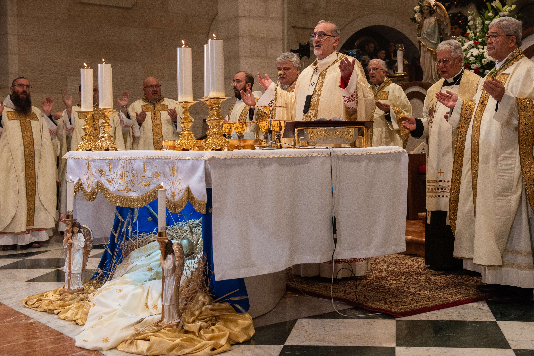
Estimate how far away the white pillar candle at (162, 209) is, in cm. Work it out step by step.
Edges: (162, 187), (162, 236)
True span ≈ 26.3 cm
Span in the image = 236 - 187 = 49 px
Focal length ≈ 560 px
Depth = focal length * true span / span in the image = 560 * 26.3 / 49 = 300.6 cm
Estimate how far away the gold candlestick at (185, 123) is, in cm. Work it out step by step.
Edges: (186, 100), (186, 150)
True span ≈ 30.1 cm
Span in the image = 150 - 100 = 50 px
Depth = focal length * true span / span in the image = 560 * 30.1 / 50 = 337.1 cm
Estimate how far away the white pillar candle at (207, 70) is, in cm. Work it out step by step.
Edges: (206, 44), (207, 96)
True span ≈ 29.8 cm
Span in the image = sqrt((207 - 206)^2 + (96 - 44)^2) = 52 px
Depth = focal length * true span / span in the image = 560 * 29.8 / 52 = 320.9 cm
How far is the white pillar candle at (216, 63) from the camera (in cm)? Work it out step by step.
Edges: (215, 37), (216, 96)
True span ≈ 33.1 cm
Span in the image = sqrt((216 - 215)^2 + (96 - 37)^2) = 59 px
Depth = focal length * true span / span in the image = 560 * 33.1 / 59 = 314.2 cm
